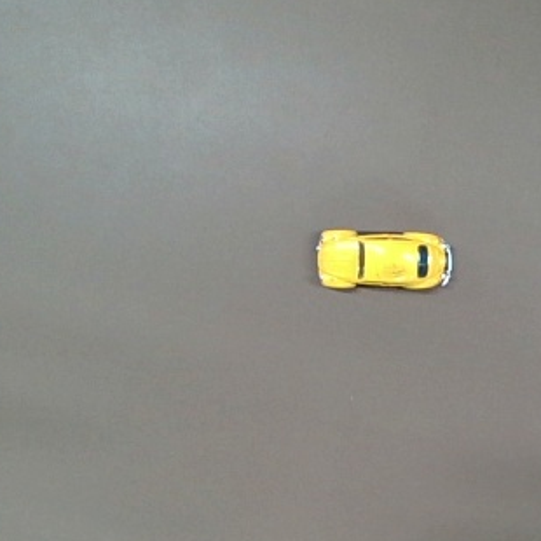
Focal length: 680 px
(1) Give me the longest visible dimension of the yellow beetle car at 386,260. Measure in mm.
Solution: 108 mm.
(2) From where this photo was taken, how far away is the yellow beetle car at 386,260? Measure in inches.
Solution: 21.2 in.
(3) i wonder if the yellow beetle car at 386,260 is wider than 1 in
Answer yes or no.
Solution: Yes.
